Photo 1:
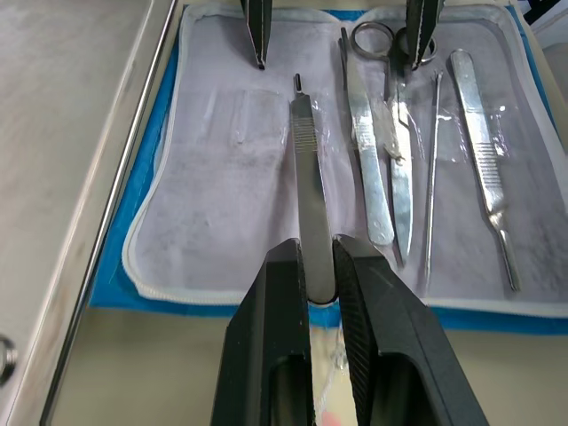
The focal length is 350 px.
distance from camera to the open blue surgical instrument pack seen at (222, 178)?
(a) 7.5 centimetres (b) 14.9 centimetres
(b) 14.9 centimetres
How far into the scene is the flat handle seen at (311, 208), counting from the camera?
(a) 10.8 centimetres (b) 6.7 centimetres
(a) 10.8 centimetres
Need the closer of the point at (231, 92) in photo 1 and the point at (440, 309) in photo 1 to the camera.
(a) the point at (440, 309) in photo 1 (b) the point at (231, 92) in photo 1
(a) the point at (440, 309) in photo 1
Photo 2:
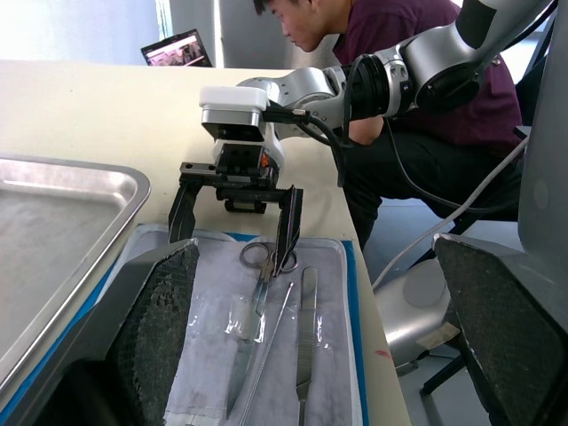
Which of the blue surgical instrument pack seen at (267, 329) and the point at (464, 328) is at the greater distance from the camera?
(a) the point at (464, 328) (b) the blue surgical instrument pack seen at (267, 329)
(b) the blue surgical instrument pack seen at (267, 329)
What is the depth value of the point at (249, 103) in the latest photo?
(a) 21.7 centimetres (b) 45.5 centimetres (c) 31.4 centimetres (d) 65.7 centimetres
(a) 21.7 centimetres
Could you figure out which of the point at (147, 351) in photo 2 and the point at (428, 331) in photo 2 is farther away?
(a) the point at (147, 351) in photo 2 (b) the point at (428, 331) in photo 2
(b) the point at (428, 331) in photo 2
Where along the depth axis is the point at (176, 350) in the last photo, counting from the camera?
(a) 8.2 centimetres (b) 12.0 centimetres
(a) 8.2 centimetres
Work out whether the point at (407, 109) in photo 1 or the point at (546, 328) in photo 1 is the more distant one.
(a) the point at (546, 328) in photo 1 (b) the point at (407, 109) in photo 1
(b) the point at (407, 109) in photo 1
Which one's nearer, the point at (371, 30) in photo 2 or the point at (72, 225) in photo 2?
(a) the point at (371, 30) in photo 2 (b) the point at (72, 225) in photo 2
(b) the point at (72, 225) in photo 2
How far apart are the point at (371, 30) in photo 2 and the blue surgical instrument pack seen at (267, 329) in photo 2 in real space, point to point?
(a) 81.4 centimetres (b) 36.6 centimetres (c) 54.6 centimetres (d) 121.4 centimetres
(a) 81.4 centimetres
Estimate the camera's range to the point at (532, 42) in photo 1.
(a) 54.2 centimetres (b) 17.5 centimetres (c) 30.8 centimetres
(b) 17.5 centimetres
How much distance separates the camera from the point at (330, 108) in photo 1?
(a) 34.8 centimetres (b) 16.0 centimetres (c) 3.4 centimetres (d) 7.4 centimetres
(b) 16.0 centimetres
